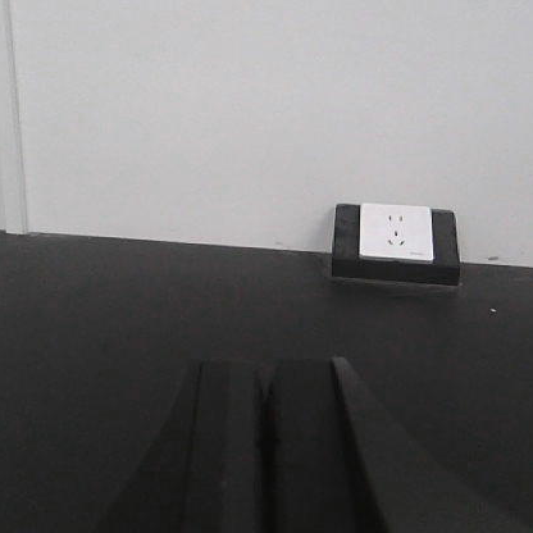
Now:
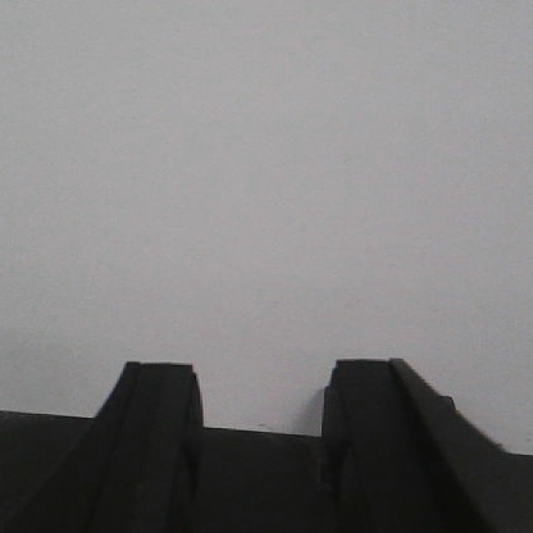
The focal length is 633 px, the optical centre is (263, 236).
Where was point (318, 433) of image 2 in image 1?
[328, 250]
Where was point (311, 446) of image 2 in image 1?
[323, 258]
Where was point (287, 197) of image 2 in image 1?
[305, 20]
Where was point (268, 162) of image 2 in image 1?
out of view
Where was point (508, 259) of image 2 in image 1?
[508, 75]
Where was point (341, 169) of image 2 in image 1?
out of view
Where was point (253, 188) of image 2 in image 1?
[273, 11]
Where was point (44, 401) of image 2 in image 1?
[81, 224]
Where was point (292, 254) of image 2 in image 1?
[309, 76]
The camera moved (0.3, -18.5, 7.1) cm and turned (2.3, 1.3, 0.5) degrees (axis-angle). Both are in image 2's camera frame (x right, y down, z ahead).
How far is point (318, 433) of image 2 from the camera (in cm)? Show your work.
In image 1: (328, 250)
Lens distortion: small
Without the rotation = (328, 250) rotated by (-2.3, -1.3, -0.5) degrees = (314, 275)
Parallax in y = 275 − 433 = -158 px
Pixels from centre = 275 − 236 = 39 px
Depth = (focal length × move down − pixels from centre × move ahead) / parallax = (633 × (-18.5) − 39 × 7.1) / (-158) = (-11710.5 − 276.9) / (-158) = -11987.4 / (-158) = 75.9 cm
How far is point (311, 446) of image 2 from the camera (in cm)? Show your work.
In image 1: (323, 258)
Lens distortion: small
Without the rotation = (323, 258) rotated by (-2.3, -1.3, -0.5) degrees = (309, 283)
Parallax in y = 283 − 446 = -163 px
Pixels from centre = 283 − 236 = 47 px
Depth = (focal length × move down − pixels from centre × move ahead) / parallax = (633 × (-18.5) − 47 × 7.1) / (-163) = (-11710.5 − 333.7) / (-163) = -12044.2 / (-163) = 73.9 cm
